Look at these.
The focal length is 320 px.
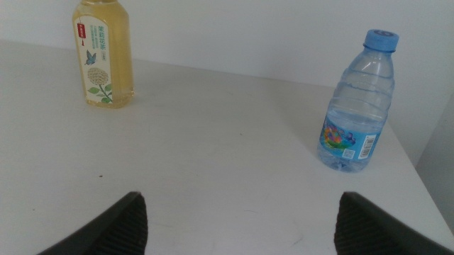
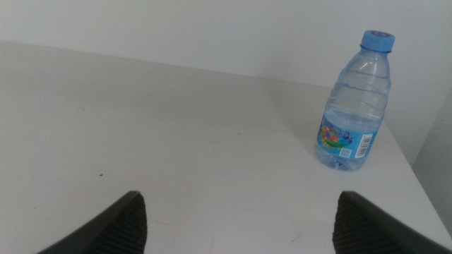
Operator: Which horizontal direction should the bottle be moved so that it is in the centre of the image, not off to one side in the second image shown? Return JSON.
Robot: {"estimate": "left"}
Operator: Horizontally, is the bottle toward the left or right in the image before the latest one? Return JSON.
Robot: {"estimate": "right"}
